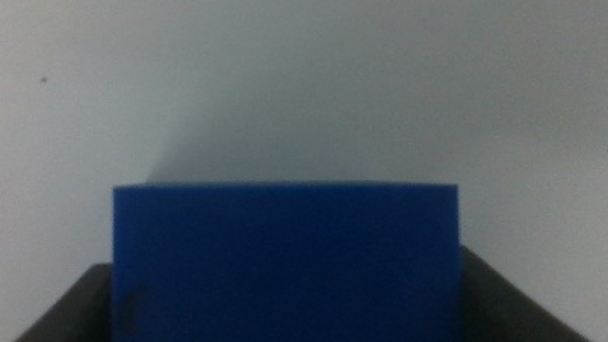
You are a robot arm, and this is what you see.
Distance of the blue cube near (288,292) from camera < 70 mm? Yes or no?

No

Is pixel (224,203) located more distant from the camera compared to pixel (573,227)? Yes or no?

No

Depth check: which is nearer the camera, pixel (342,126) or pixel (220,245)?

Comparing pixel (342,126) with pixel (220,245), the nearer to the camera is pixel (220,245).

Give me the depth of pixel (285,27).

The picture puts pixel (285,27) at a depth of 163 mm.

